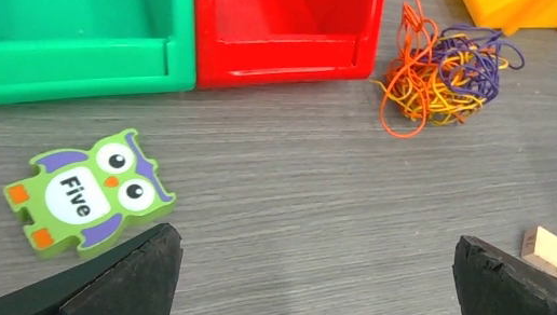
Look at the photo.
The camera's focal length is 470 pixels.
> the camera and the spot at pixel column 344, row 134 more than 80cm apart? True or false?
False
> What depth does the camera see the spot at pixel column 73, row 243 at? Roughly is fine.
Around 24cm
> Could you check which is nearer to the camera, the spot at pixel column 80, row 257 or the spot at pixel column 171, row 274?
The spot at pixel column 171, row 274
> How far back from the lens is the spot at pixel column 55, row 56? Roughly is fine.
Around 24cm
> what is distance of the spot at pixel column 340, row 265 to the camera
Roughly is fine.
Around 28cm
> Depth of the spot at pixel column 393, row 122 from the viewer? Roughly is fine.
Around 35cm
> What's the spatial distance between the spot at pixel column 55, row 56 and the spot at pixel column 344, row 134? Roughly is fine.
Around 18cm
